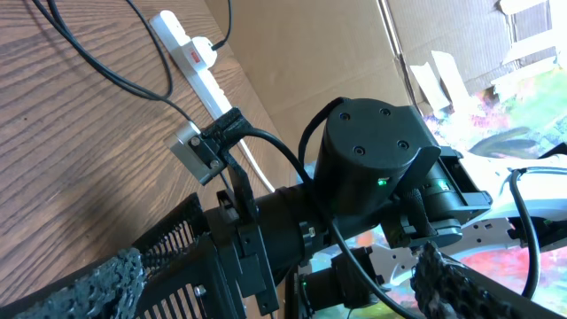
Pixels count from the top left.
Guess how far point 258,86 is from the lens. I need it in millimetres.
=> About 906 mm.
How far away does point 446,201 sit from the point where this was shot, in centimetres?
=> Its depth is about 21.9 cm.
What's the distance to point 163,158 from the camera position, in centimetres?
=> 34.3 cm, roughly.
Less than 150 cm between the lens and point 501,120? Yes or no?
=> Yes
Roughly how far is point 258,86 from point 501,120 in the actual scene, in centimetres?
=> Just about 83.2 cm.
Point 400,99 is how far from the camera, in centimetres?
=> Its depth is about 92.9 cm.
